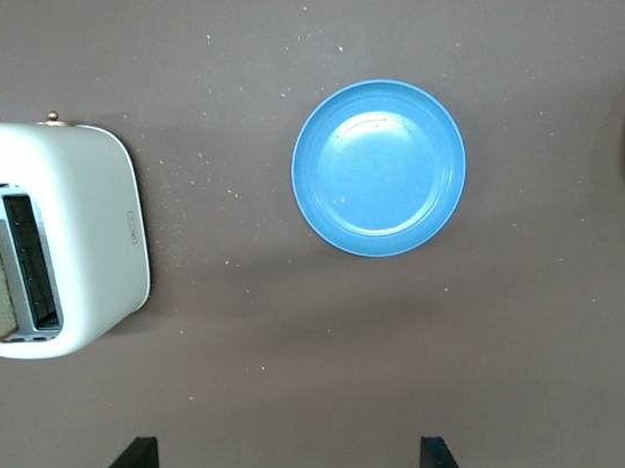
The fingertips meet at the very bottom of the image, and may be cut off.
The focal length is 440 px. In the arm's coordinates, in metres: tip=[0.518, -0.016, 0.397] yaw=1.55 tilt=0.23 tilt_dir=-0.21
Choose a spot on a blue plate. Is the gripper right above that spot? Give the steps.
Blue plate: pixel (379, 151)
Going straight down, the gripper lands at: (323, 231)
Offset right in the picture: about 0.066 m
Offset up in the picture: about 0.091 m
Picture right, in the arm's axes = (cos(yaw), sin(yaw)) = (cos(1.55), sin(1.55)) = (0.021, 1.000)
Picture up, in the arm's axes = (-sin(yaw), cos(yaw)) = (-1.000, 0.021)
Move = offset right * picture right + offset up * picture up = 0.066 * (0.021, 1.000) + 0.091 * (-1.000, 0.021) = (-0.090, 0.068) m
New position = tip + move = (0.518, -0.016) + (-0.090, 0.068) = (0.428, 0.052) m
Distance to move = sqrt((-0.090)^2 + 0.068^2) = 0.113 m
Lined up (within 0.02 m)? 0.113 >= 0.02, so no
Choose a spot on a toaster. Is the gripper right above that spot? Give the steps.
Toaster: pixel (53, 182)
Going straight down, the gripper lands at: (323, 231)
Offset right in the picture: about -0.234 m
Offset up in the picture: about 0.076 m
Picture right, in the arm's axes = (cos(yaw), sin(yaw)) = (cos(1.55), sin(1.55)) = (0.021, 1.000)
Picture up, in the arm's axes = (-sin(yaw), cos(yaw)) = (-1.000, 0.021)
Move = offset right * picture right + offset up * picture up = -0.234 * (0.021, 1.000) + 0.076 * (-1.000, 0.021) = (-0.081, -0.232) m
New position = tip + move = (0.518, -0.016) + (-0.081, -0.232) = (0.437, -0.248) m
Distance to move = sqrt((-0.081)^2 + (-0.232)^2) = 0.246 m
Lined up (within 0.02 m)? 0.246 >= 0.02, so no
